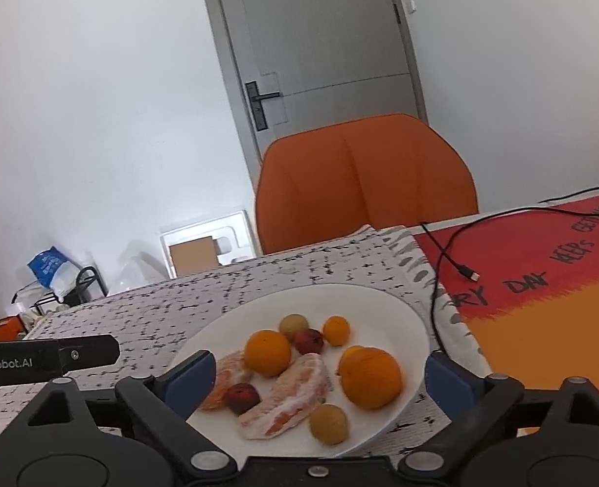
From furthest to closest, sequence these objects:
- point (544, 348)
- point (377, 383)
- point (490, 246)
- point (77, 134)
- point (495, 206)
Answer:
point (77, 134), point (495, 206), point (490, 246), point (544, 348), point (377, 383)

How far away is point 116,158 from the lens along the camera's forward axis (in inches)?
66.82

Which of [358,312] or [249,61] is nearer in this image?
[358,312]

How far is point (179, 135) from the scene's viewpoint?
5.476 feet

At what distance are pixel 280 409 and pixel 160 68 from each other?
1.77 meters

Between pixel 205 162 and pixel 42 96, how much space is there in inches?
42.77

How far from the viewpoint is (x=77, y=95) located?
5.125 ft

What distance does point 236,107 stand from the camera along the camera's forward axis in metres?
1.62

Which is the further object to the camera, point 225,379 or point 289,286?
point 289,286

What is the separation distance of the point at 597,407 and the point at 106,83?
2.03 m

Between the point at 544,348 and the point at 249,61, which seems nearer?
the point at 544,348

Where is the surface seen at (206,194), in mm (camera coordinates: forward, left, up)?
(1771, 461, 247)

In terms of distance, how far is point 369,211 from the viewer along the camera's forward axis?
2.665 feet

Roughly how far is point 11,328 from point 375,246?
2.48 m

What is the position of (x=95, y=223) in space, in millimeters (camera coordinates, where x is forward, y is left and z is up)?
(1808, 1133, 126)

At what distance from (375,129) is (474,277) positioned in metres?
0.54

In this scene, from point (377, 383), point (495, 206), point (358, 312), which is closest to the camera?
point (377, 383)

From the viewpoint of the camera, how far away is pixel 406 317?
0.893 feet

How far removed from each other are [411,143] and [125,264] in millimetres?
1683

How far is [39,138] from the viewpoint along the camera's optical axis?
1623mm

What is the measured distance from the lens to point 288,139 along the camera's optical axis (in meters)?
0.80

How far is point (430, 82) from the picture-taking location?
145.9 centimetres

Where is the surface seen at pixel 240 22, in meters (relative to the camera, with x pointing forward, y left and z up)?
(1.483, 0.287, 1.044)
